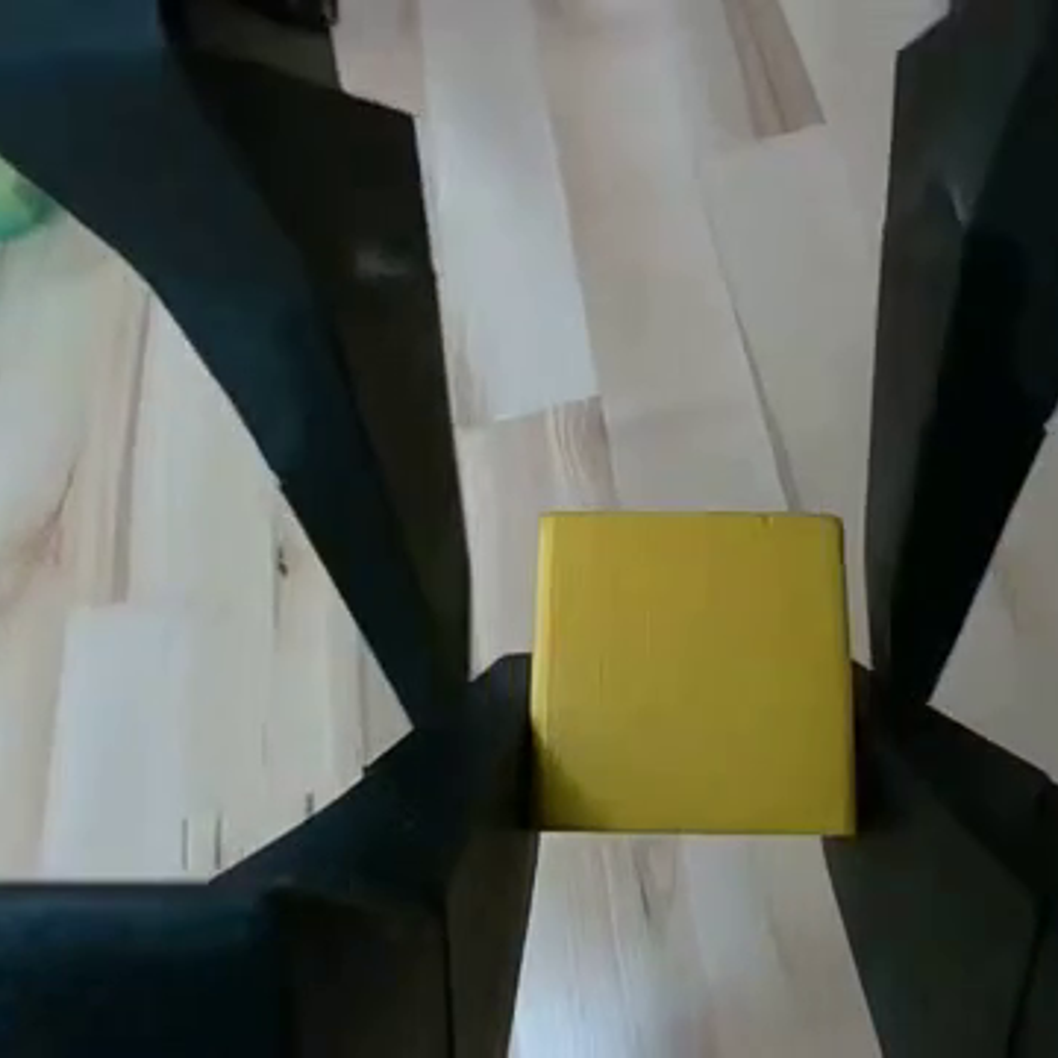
- the yellow block width, estimated: 1 inch
- the yellow block distance from viewpoint: 3 inches
